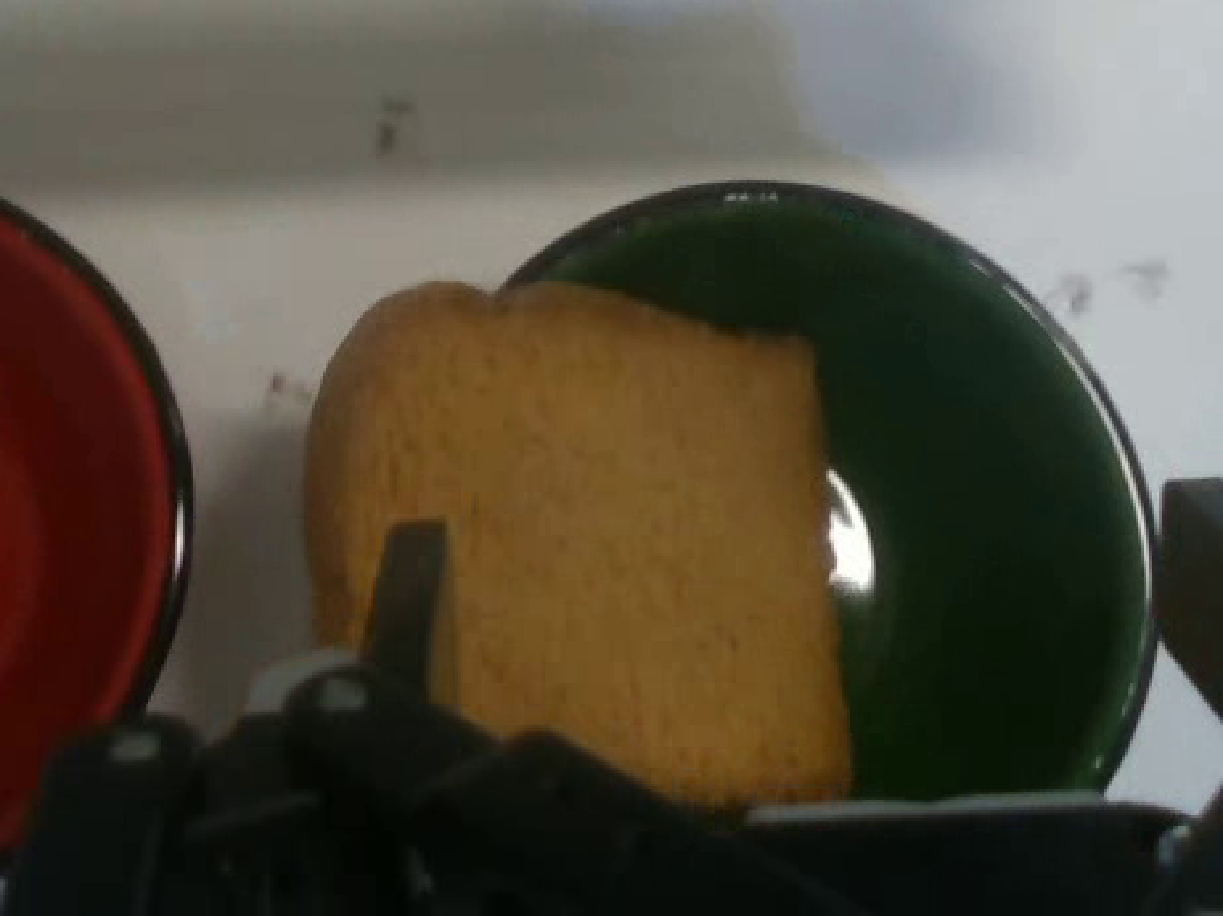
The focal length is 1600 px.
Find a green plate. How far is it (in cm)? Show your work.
Location: (994, 533)
Edges: (706, 185), (1108, 780)
Size in the image = sqrt((1108 - 706)^2 + (780 - 185)^2) = 718 px
Real size: about 14.8 cm
Depth = focal length * real size / size in the image = 1600 * 14.8 / 718 = 33.0 cm
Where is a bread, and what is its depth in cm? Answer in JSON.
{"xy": [618, 454], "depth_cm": 32.2}
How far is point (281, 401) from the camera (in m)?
0.384
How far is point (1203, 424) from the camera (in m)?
0.407
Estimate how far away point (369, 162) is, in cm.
40.3
